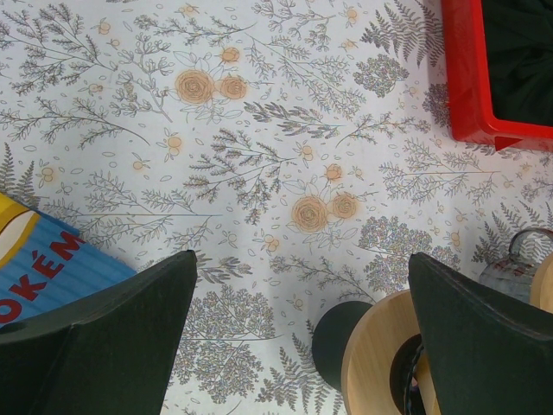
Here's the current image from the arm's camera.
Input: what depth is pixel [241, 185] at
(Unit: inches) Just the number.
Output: 15.4
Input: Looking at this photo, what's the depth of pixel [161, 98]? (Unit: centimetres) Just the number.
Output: 39.4
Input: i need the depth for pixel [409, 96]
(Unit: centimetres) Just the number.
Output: 44.8
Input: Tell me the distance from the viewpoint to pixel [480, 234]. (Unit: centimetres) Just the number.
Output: 42.8
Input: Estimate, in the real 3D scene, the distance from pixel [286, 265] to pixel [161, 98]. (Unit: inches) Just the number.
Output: 8.5
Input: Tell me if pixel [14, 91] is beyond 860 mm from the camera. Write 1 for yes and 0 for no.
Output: 0
